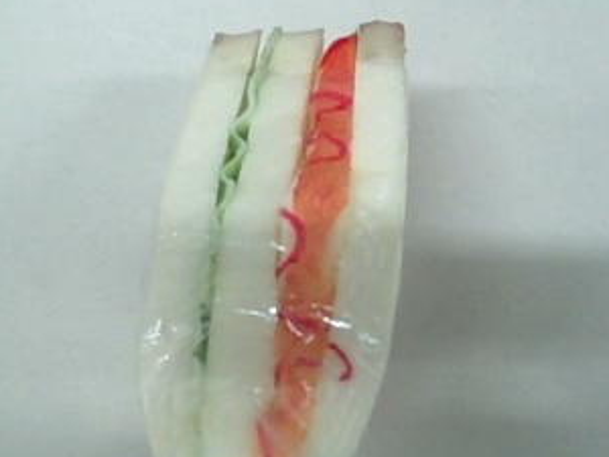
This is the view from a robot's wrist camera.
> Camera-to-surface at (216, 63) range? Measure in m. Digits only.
0.162
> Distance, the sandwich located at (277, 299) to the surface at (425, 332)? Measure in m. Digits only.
0.138
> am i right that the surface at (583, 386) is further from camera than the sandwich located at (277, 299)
Yes
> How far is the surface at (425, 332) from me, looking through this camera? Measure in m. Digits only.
0.258
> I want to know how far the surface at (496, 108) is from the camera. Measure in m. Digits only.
0.248
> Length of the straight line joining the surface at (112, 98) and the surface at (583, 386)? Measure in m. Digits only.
0.180
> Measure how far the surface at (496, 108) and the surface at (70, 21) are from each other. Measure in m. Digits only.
0.136
